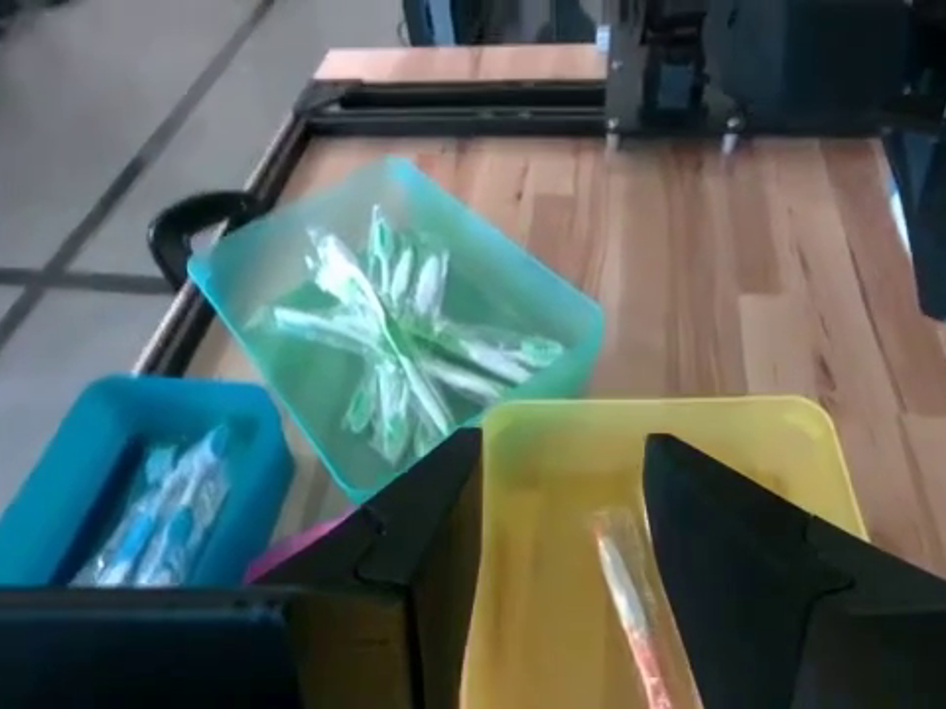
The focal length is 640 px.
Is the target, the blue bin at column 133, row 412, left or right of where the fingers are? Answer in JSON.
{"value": "left"}

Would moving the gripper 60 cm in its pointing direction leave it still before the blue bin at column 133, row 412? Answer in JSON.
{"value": false}

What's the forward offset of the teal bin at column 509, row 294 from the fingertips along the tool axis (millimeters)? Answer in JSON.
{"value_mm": 363}

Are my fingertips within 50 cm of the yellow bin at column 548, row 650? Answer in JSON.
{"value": true}

